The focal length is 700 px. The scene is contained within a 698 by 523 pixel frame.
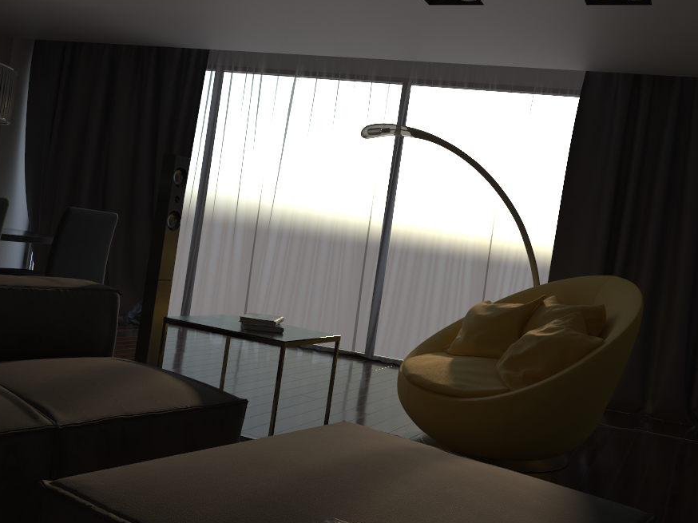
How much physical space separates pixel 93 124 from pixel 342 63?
2483 mm

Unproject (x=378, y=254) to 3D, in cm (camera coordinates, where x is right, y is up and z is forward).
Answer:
(26, 6, 610)

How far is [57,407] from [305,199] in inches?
177

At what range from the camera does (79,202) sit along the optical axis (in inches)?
275

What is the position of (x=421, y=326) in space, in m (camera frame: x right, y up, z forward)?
(0.62, -0.56, 6.01)

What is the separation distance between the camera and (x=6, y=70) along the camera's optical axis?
432cm

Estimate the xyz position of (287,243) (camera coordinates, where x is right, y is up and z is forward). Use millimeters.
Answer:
(-556, 161, 6529)

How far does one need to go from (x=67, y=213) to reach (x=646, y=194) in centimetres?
388

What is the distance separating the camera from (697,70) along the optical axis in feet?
15.0

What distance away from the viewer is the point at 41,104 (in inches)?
294

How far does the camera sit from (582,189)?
5.18m

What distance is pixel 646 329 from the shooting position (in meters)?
4.99

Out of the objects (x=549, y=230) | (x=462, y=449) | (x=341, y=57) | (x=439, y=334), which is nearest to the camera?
(x=462, y=449)

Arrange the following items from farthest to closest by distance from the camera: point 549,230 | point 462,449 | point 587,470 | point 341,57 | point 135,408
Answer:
point 341,57 > point 549,230 > point 587,470 > point 462,449 > point 135,408

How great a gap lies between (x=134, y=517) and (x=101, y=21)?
543 centimetres

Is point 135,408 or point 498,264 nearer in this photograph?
point 135,408

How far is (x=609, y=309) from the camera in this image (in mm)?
3568

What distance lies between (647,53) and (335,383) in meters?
3.07

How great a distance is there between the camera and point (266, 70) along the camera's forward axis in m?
6.64

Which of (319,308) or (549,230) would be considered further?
(319,308)

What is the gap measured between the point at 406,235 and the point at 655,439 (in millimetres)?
2668

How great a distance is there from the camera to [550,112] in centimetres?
564
